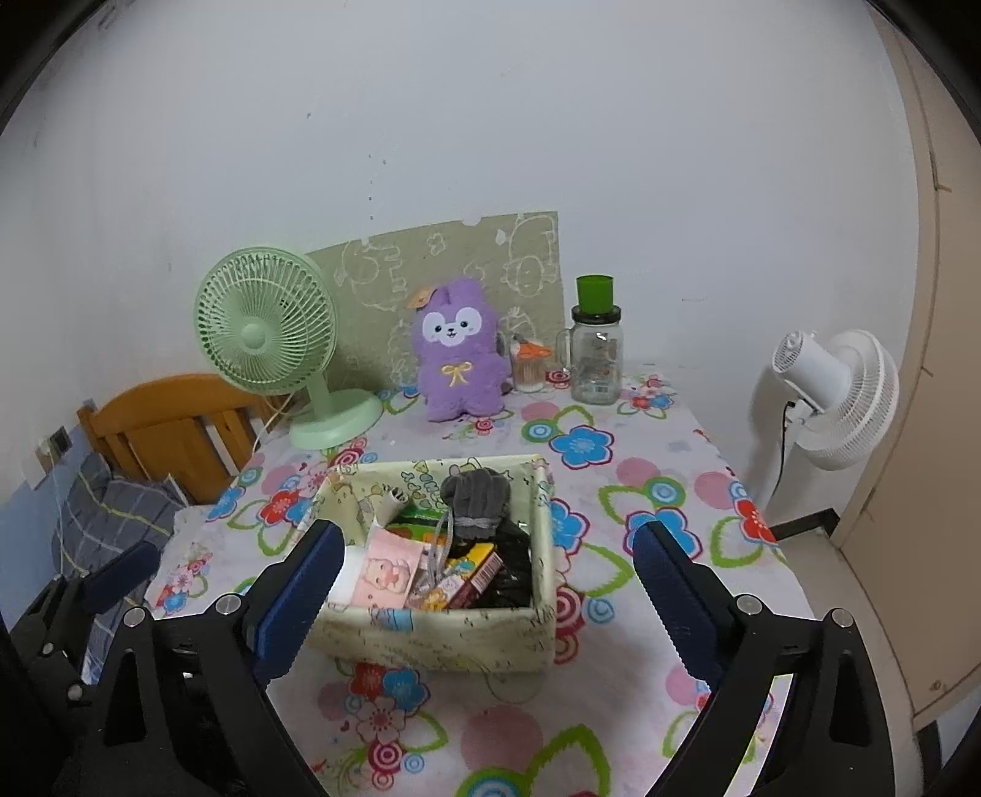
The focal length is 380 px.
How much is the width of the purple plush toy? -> Roughly 0.120 m
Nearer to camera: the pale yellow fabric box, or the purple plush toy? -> The pale yellow fabric box
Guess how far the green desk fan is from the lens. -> Roughly 0.392 m
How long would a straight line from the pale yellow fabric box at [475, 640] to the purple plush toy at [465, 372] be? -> Roughly 0.394 m
